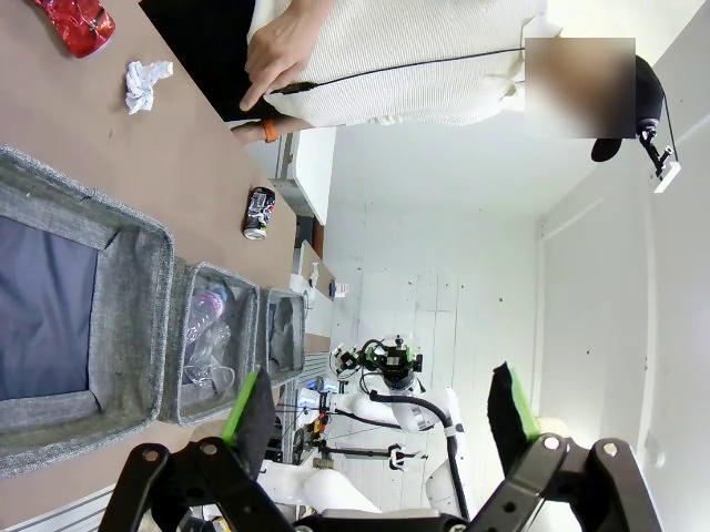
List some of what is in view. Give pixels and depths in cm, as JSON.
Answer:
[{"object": "red can", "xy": [77, 21], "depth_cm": 25.4}]

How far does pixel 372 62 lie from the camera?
64.9 centimetres

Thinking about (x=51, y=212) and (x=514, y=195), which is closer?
(x=51, y=212)

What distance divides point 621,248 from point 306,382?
220.0cm

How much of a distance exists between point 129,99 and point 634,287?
2.638m

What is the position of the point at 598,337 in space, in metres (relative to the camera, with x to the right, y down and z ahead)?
(1.705, 0.464, 2.500)

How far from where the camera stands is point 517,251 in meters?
3.796

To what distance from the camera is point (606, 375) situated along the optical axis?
7.623 ft

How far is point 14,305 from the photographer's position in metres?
0.266

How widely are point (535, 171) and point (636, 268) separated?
124.9 cm

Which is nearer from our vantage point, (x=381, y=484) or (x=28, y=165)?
(x=28, y=165)

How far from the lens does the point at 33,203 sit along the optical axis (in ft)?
0.911

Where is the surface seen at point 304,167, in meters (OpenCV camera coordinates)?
(-0.194, -0.371, 1.388)

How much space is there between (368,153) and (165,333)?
2.919 meters

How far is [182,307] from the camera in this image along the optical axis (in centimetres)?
46.3

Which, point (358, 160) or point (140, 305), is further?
point (358, 160)

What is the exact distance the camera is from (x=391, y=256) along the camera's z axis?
389.8cm

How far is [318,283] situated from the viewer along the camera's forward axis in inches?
98.99
